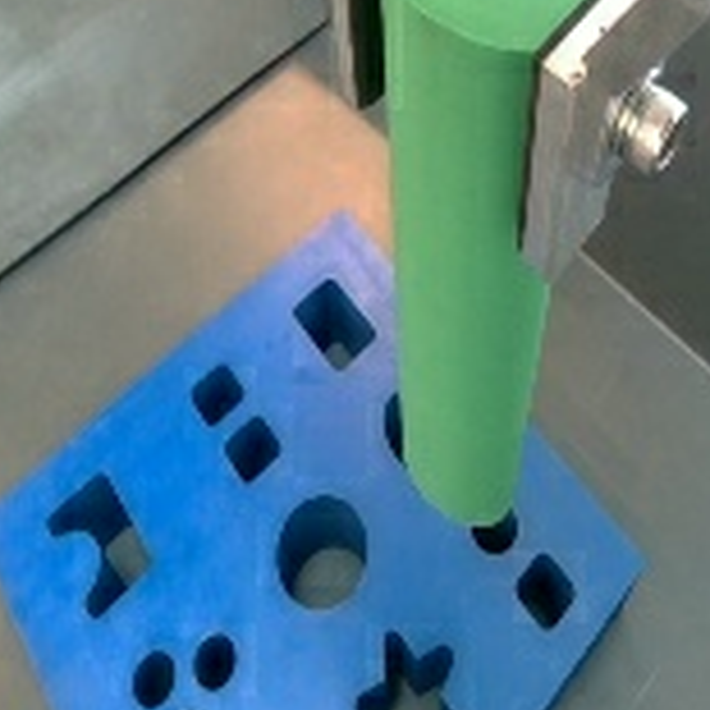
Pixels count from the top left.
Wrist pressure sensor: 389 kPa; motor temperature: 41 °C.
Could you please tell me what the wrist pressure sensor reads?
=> The wrist pressure sensor reads 389 kPa.
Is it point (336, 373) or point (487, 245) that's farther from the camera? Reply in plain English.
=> Point (336, 373).
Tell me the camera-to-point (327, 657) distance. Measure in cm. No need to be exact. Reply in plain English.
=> Maybe 32 centimetres.
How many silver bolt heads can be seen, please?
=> One bolt head
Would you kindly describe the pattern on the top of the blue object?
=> Cut-out holes of various shapes
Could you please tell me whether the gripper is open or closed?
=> The gripper is closed on a green cylinder.
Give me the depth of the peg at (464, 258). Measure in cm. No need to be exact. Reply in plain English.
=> I'd say 15 centimetres.
